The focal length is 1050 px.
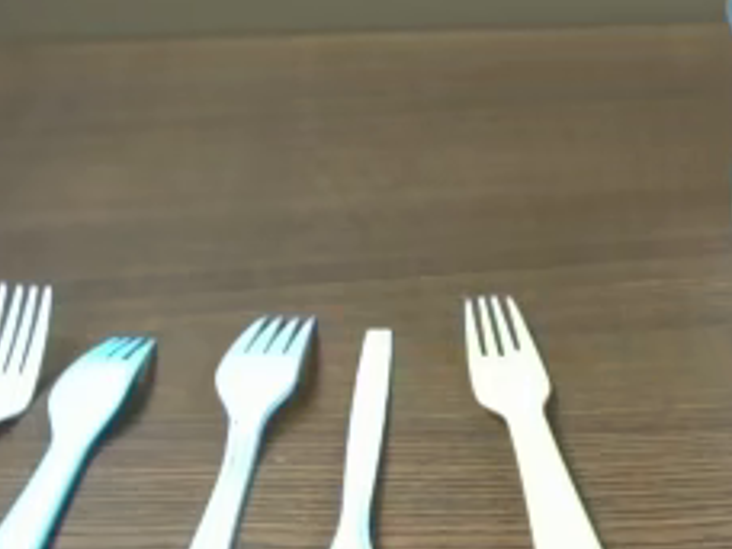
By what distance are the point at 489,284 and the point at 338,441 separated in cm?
9.6

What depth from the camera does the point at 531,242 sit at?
42.8cm

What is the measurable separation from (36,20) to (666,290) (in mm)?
431

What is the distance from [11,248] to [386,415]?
19.7 cm

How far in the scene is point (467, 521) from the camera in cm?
31.6

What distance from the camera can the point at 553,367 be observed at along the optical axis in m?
0.367

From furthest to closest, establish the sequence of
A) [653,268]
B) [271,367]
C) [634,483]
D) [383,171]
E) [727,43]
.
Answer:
[727,43] → [383,171] → [653,268] → [271,367] → [634,483]

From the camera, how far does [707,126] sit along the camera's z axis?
49.1 cm

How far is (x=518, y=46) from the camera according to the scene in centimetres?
58.5

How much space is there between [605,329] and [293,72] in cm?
27.4

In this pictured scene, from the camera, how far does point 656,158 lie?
473 millimetres

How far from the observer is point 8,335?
414 mm

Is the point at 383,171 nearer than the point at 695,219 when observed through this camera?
No

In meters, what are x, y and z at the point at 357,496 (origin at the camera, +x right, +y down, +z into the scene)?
(-0.001, 0.067, 0.328)

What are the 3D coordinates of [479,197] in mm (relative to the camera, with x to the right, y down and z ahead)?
(51, -34, 460)

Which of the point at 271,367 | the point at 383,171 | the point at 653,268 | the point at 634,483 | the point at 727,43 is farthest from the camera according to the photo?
the point at 727,43

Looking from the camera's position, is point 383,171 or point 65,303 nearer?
point 65,303

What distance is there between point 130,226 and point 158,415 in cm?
12.5

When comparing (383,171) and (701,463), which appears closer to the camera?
(701,463)

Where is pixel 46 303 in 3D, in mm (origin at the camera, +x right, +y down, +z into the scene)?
(-123, 10, 429)

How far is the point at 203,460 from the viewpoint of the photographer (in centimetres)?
34.9

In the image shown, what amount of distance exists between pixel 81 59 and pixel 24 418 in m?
0.304

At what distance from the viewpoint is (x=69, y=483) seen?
346 mm
